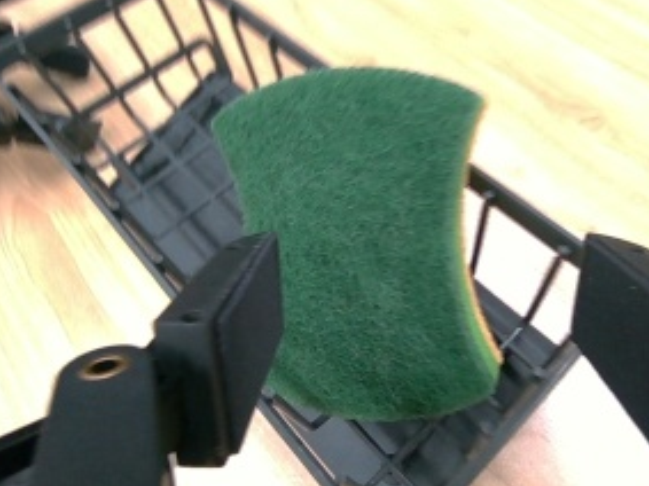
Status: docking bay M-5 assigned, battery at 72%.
Camera-to-sponge @ (361, 239) range?
Answer: 13.5 cm.
Please compute the straight-line distance between the sponge @ (361, 239) and pixel (457, 102).
Answer: 4.4 cm.
Let me know the depth of pixel (540, 225).
Answer: 13.4 cm.
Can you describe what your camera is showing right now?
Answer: A green scouring sponge sits in a black wire basket on a light wooden surface, with my dark gripper jaws in the foreground.
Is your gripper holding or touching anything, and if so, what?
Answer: Nothing that I can see
What's the camera depth reading for pixel (567, 439)?
Answer: 19.3 cm.
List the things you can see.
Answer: I can see a green sponge, a black wire basket, a light wooden surface and my black gripper jaws.
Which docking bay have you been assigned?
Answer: M-5
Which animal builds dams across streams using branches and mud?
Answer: The beaver
